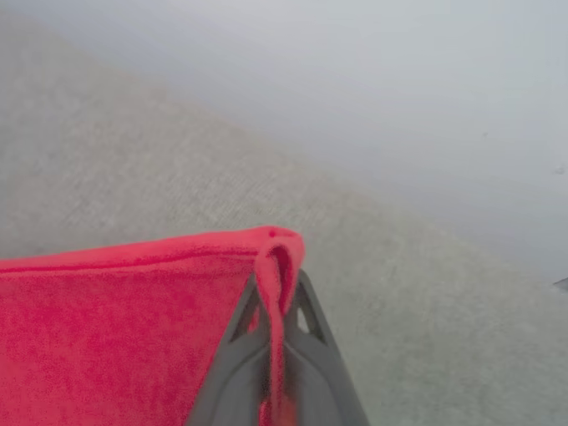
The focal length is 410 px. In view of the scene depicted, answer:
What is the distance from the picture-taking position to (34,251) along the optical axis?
17.8 centimetres

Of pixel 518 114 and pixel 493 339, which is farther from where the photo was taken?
pixel 518 114

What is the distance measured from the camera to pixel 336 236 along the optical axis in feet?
0.709

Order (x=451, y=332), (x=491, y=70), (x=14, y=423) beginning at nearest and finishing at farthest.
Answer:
(x=14, y=423)
(x=451, y=332)
(x=491, y=70)

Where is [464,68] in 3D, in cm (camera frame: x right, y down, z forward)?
(12.3, -9.9, 28.1)

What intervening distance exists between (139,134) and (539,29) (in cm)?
23.9

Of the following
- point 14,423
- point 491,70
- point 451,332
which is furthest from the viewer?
point 491,70

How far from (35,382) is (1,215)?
0.250 ft

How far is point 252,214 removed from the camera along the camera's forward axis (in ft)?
0.692

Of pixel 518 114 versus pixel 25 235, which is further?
pixel 518 114

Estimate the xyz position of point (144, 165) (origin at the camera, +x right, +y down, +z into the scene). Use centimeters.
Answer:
(-7.2, -2.4, 21.0)

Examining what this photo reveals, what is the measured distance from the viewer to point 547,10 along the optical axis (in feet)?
0.759

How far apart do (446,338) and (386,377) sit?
0.039 meters

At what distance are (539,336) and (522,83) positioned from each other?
0.534ft

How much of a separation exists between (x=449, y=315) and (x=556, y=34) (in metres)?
0.176

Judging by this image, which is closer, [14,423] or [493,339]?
[14,423]

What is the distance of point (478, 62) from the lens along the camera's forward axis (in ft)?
0.897

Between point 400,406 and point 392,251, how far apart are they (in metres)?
0.074

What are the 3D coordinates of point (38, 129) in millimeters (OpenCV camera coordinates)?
(-126, -43, 205)

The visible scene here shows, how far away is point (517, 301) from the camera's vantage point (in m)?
0.224

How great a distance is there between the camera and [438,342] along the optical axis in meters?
0.203

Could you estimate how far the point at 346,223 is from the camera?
22.1cm

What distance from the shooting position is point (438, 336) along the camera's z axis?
0.671 ft
